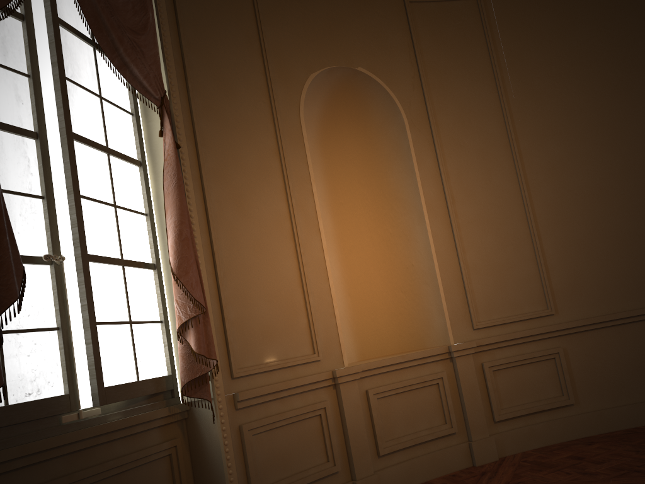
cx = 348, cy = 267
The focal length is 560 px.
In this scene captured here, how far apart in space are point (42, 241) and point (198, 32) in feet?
5.73

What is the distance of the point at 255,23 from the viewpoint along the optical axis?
395 centimetres

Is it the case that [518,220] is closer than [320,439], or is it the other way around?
[320,439]

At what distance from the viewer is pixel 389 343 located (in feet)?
14.8

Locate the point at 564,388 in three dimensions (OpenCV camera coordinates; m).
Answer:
(1.69, 0.95, 4.38)

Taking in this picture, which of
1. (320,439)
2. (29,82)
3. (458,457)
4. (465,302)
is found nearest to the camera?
(29,82)

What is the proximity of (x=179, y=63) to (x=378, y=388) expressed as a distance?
246cm

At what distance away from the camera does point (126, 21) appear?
316 centimetres

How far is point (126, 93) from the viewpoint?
3.32 metres

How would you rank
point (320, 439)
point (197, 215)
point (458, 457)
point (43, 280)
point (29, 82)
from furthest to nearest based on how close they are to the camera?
point (458, 457) > point (320, 439) > point (197, 215) > point (29, 82) > point (43, 280)

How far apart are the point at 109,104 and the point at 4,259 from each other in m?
1.46

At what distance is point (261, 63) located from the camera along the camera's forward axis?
3905 millimetres

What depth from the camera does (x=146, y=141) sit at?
3387mm

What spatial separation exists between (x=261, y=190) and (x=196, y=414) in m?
1.46

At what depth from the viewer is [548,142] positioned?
4.67 metres

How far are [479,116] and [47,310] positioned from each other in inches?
140

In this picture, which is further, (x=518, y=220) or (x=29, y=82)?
(x=518, y=220)

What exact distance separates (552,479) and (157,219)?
9.42 feet

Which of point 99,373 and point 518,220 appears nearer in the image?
point 99,373

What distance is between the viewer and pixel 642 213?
14.9 feet

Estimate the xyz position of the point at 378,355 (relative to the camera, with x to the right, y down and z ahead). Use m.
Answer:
(0.25, 0.70, 4.48)

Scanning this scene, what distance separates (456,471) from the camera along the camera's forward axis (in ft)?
13.2

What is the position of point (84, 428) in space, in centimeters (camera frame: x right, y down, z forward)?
(-120, 73, 254)
